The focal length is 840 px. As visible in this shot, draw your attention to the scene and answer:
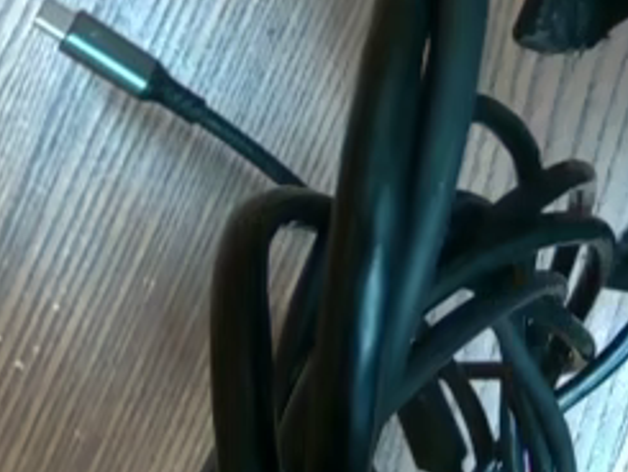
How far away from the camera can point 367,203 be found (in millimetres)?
79

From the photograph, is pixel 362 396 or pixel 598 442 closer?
pixel 362 396

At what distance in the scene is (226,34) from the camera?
254mm

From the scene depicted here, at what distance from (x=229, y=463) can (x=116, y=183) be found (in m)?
0.186

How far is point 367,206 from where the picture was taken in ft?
0.258

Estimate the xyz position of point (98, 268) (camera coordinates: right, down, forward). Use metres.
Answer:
(-0.065, 0.009, 0.252)

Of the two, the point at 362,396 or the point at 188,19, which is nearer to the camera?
the point at 362,396

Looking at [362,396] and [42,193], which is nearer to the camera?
[362,396]

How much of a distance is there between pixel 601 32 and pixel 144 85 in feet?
0.434

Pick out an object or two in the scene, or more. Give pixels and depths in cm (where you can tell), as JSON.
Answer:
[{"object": "silvery plug", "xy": [65, 24], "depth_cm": 24.7}, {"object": "cables", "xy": [383, 321]}]

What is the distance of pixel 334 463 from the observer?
0.078 meters

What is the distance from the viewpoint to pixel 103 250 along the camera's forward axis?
0.827ft

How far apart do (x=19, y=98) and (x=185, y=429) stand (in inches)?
4.41

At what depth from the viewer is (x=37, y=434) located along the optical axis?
9.94 inches

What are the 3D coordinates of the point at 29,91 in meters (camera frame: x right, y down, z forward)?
(-0.085, -0.044, 0.247)

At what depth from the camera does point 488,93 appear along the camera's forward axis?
0.265 m

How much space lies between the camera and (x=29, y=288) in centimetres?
25.0

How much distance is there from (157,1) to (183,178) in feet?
0.179
